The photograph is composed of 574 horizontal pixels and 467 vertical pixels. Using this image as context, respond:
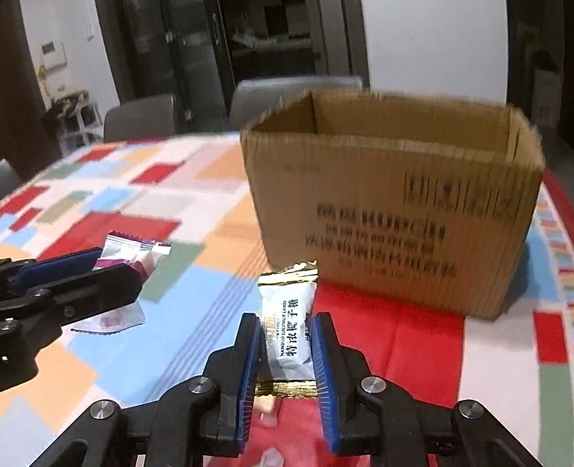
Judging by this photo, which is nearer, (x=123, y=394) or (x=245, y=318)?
(x=245, y=318)

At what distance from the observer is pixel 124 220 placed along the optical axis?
501 mm

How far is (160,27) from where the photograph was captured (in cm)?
153.7

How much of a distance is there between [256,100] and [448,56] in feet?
2.798

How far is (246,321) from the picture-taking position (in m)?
0.114

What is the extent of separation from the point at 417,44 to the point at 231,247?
1190 millimetres

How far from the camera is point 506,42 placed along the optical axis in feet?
2.978

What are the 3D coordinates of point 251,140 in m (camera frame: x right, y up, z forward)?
(-0.028, 0.074, 0.255)

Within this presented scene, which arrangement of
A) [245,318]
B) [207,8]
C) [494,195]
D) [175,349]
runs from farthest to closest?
[207,8], [175,349], [494,195], [245,318]

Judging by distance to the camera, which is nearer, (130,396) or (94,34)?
(130,396)

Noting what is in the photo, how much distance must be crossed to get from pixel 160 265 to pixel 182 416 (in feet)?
1.130

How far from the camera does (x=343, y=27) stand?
1.225 metres

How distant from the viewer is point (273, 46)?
3137 mm

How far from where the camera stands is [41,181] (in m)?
0.835

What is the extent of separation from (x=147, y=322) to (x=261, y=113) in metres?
0.625

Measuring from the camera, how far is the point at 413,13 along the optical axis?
1.004 metres

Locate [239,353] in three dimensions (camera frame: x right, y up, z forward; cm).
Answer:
(-1.4, -3.7, 9.5)

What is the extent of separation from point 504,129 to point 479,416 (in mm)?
305

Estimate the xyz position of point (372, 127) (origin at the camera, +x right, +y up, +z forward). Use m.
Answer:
(0.095, 0.118, 0.344)

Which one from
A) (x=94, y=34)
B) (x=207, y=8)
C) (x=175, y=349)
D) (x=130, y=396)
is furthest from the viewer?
(x=94, y=34)

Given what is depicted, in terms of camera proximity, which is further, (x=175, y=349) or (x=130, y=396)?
(x=175, y=349)

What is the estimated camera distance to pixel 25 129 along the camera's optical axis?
170.0 cm

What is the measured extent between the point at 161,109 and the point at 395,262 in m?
0.882
